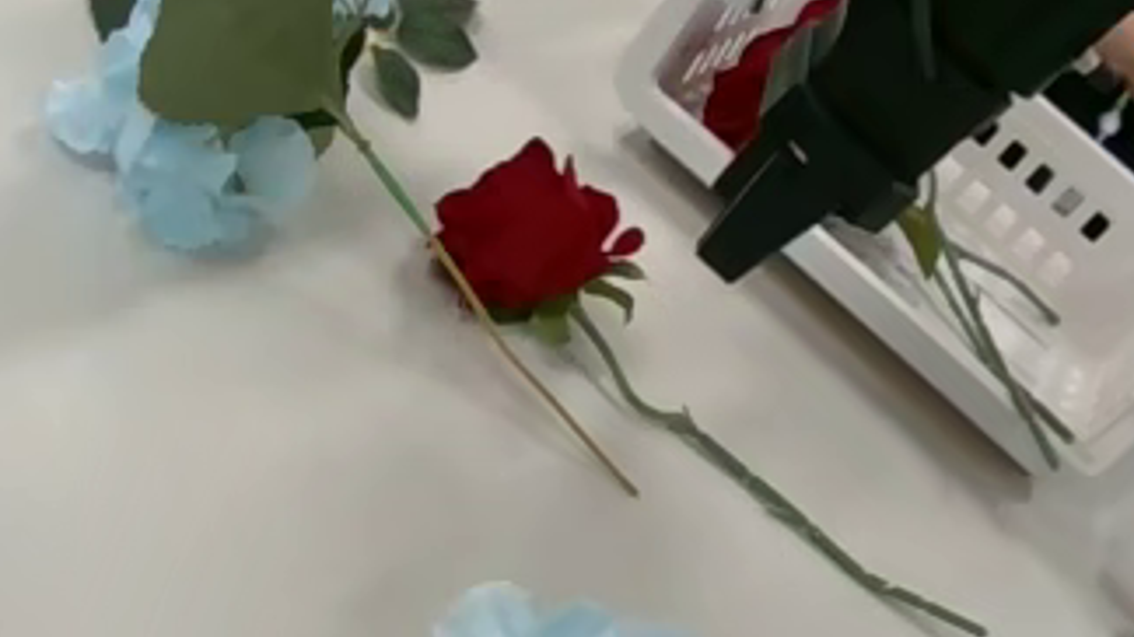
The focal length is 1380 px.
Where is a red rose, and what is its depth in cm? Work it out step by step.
Location: (526, 232)
Edge pixels: (467, 271), (598, 189)
Apparent span = sqrt((598 - 467)**2 + (271 - 189)**2) = 155 px
True span ~ 6.5 cm
Depth = focal length * true span / apparent span = 1380 * 6.5 / 155 = 57.9 cm
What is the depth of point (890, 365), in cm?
77.7
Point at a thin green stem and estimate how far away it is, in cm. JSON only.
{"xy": [684, 425], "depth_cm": 61.7}
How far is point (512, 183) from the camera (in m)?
0.574
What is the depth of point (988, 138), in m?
0.971
